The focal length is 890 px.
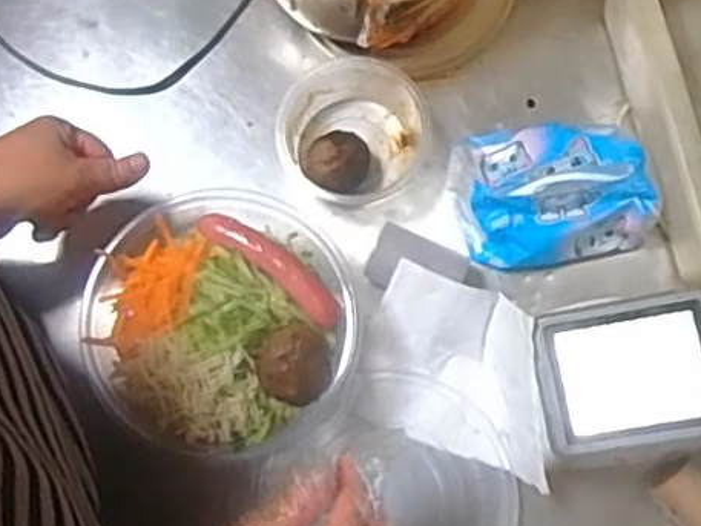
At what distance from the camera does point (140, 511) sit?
687 mm

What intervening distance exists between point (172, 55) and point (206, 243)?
18.3 cm

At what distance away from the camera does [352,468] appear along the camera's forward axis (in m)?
0.45

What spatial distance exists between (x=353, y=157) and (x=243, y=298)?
134mm

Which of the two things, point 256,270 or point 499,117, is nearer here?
point 256,270

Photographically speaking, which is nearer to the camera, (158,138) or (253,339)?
(253,339)

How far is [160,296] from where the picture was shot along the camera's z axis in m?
0.55

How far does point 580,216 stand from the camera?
1.946 ft

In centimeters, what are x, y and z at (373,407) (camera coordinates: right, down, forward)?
(1.6, 9.8, 60.6)

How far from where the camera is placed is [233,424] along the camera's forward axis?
535mm

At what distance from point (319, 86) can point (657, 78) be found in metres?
0.23

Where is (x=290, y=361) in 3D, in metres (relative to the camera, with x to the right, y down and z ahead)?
(-0.035, 0.057, 0.520)

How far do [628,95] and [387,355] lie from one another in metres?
0.26

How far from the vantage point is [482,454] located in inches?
23.41

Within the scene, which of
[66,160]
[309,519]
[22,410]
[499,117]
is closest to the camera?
[22,410]

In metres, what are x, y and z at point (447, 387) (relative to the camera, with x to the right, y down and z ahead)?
(0.066, 0.085, 0.609)

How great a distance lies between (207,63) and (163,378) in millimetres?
255

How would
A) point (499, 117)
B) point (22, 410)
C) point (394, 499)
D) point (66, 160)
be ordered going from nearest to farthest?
point (22, 410) < point (66, 160) < point (394, 499) < point (499, 117)

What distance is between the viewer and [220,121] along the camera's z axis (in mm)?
658

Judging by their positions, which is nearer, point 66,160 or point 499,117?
point 66,160

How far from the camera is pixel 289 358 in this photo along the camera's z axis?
1.704ft

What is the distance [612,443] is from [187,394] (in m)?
0.25

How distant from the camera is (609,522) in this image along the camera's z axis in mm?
592
